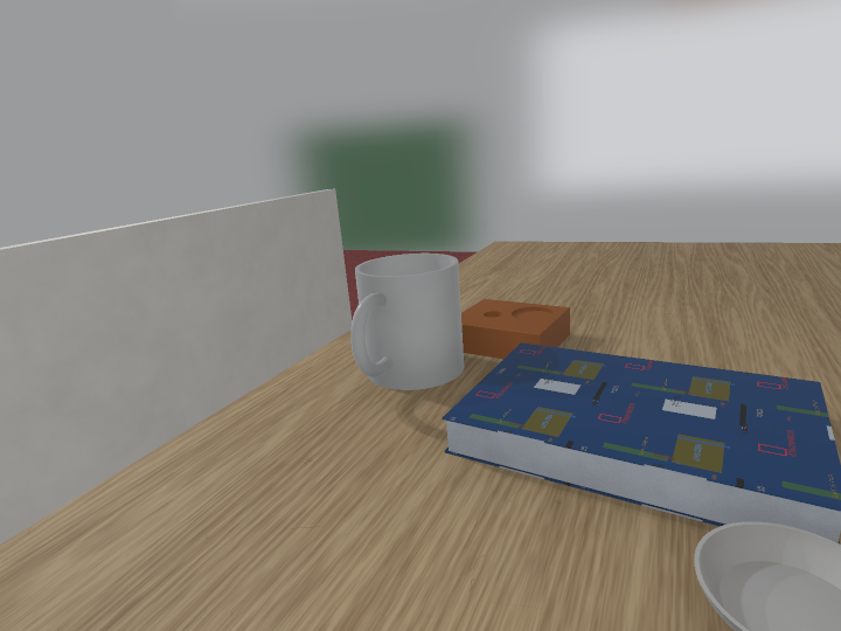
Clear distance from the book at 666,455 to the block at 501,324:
1.3 cm
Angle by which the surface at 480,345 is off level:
90°
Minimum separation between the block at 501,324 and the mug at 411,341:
0.5 cm
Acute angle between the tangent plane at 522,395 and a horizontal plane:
0°
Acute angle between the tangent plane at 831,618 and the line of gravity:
90°
